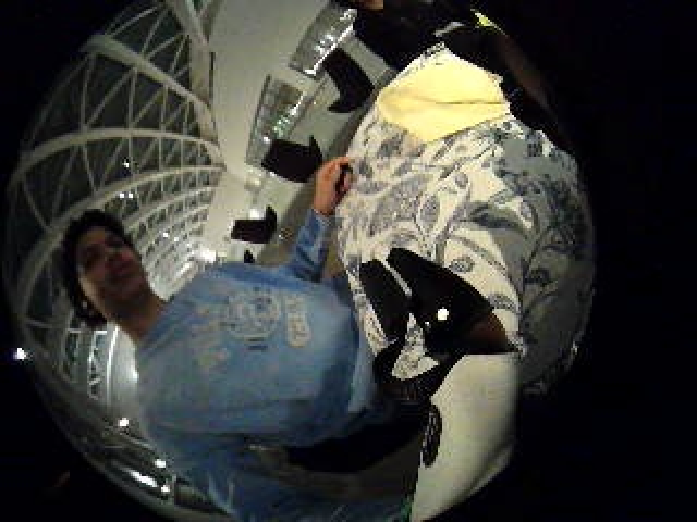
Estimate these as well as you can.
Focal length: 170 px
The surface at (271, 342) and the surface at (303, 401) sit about 0.11 m from each other.
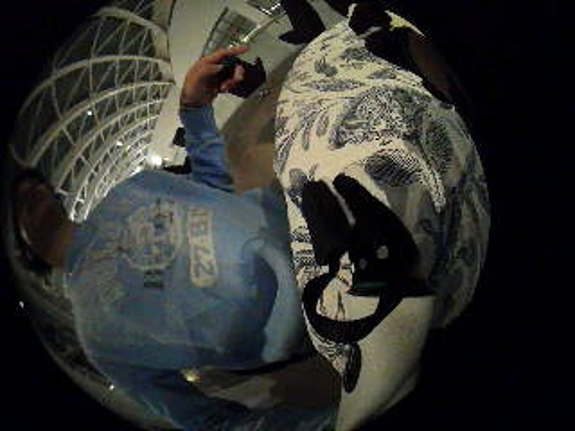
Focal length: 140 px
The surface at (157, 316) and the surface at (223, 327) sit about 0.08 m from each other.
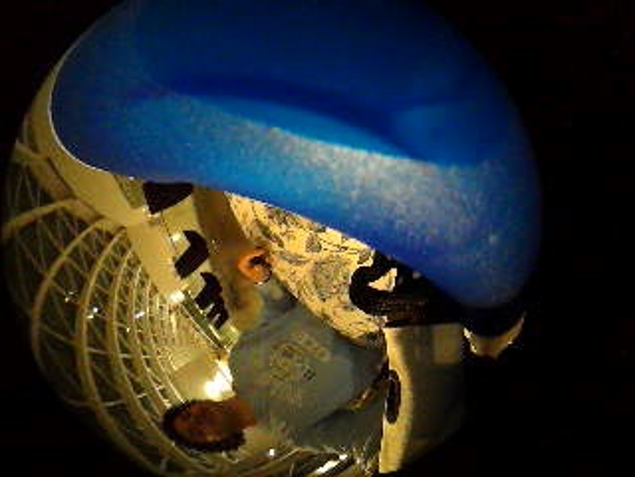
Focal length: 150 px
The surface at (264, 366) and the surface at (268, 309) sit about 0.21 m from each other.
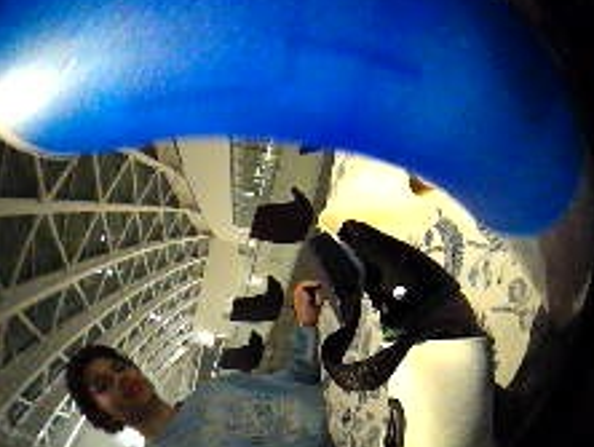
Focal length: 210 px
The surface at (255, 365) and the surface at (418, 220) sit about 4.27 m from each other.
